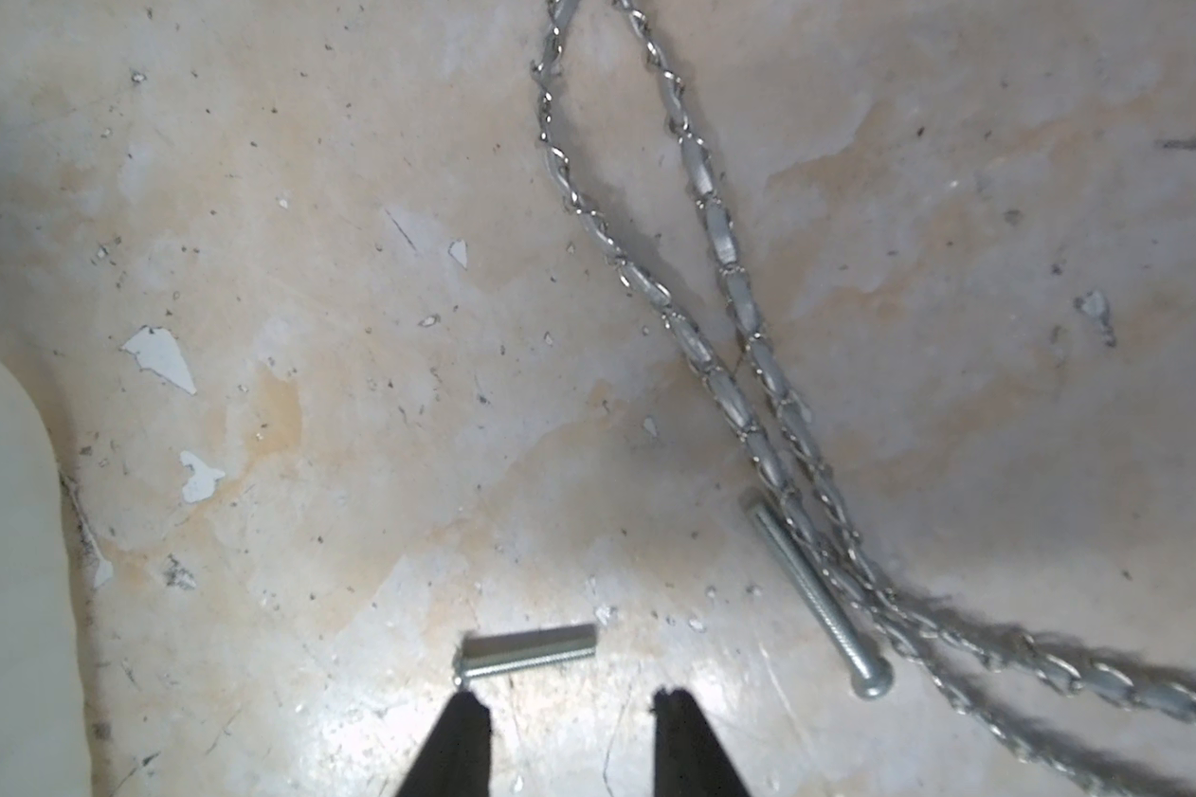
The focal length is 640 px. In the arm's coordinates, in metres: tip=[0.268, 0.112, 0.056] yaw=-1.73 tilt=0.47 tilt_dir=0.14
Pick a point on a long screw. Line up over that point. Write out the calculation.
Long screw: at (812, 591)
Spot straight below the gripper: (567, 610)
Gap right in the picture ≈ 0.050 m
Gap up in the picture ≈ 0.008 m
Picture right, in the arm's axes = (cos(yaw), sin(yaw)) = (cos(-1.73), sin(-1.73)) = (-0.159, -0.987)
Picture up, in the arm's axes = (-sin(yaw), cos(yaw)) = (0.987, -0.159)
Move = gap right × picture right + gap up × picture up = 0.050 × (-0.159, -0.987) + 0.008 × (0.987, -0.159) = (0.000, -0.051) m
Target = tip + move = (0.268, 0.112) + (0.000, -0.051) = (0.268, 0.061) m
Length of the move = √(0.000² + (-0.051)²) = 0.051 m
Lined up to begin with (within 0.02 m)? 0.051 ≥ 0.02, so no
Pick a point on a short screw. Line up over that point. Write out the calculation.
Short screw: at (530, 653)
Spot straight below the gripper: (567, 610)
Gap right in the picture ≈ -0.009 m
Gap up in the picture ≈ -0.008 m
Picture right, in the arm's axes = (cos(yaw), sin(yaw)) = (cos(-1.73), sin(-1.73)) = (-0.159, -0.987)
Picture up, in the arm's axes = (-sin(yaw), cos(yaw)) = (0.987, -0.159)
Move = gap right × picture right + gap up × picture up = -0.009 × (-0.159, -0.987) + (-0.008) × (0.987, -0.159) = (-0.006, 0.010) m
Target = tip + move = (0.268, 0.112) + (-0.006, 0.010) = (0.262, 0.122) m
Length of the move = √((-0.006)² + 0.010²) = 0.012 m
Lined up to begin with (within 0.02 m)? 0.012 < 0.02, so yes
